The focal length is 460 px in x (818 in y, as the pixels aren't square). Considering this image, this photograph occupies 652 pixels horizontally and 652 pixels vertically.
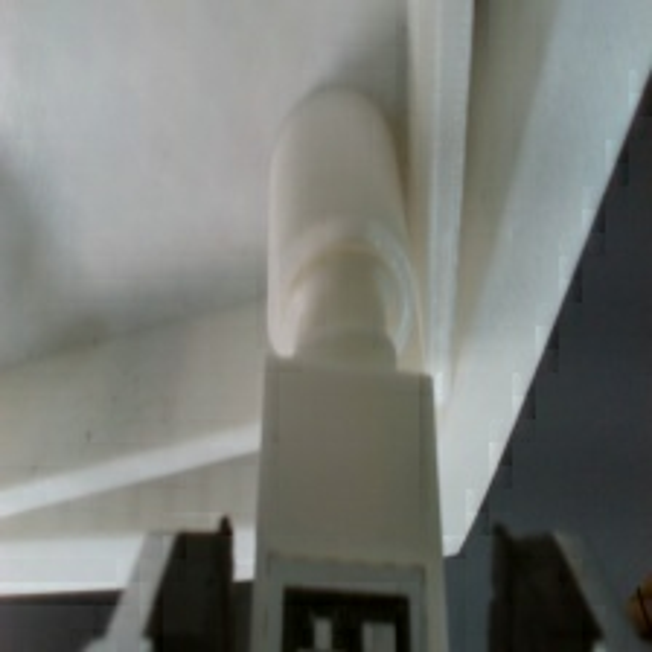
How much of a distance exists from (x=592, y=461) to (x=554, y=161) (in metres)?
0.139

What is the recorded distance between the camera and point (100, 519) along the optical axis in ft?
0.459

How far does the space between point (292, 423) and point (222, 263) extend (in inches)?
2.27

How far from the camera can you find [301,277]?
9.4 cm

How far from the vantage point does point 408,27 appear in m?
0.102

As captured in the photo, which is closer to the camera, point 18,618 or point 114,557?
point 114,557

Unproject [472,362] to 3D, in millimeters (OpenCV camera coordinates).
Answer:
(36, 6, 115)

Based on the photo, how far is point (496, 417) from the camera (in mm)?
127

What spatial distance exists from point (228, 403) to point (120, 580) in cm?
5.8

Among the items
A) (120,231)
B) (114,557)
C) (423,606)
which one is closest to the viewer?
(423,606)

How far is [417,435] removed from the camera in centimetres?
8.1

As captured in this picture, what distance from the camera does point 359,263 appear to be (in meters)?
0.092

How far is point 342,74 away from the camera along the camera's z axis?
10.6 cm

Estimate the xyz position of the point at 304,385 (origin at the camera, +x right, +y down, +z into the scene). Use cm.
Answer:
(-0.5, 0.6, 8.1)

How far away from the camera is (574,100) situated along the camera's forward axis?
8.4cm

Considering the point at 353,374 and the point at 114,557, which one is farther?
the point at 114,557

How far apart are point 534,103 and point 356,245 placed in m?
0.036

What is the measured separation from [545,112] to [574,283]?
76 mm

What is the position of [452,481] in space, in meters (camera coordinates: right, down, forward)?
(0.037, 0.028, 0.141)

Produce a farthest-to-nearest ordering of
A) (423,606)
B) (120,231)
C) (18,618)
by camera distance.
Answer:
1. (18,618)
2. (120,231)
3. (423,606)

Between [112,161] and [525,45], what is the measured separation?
9.2cm

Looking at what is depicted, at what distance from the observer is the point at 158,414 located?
125 millimetres

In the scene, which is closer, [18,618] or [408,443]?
[408,443]
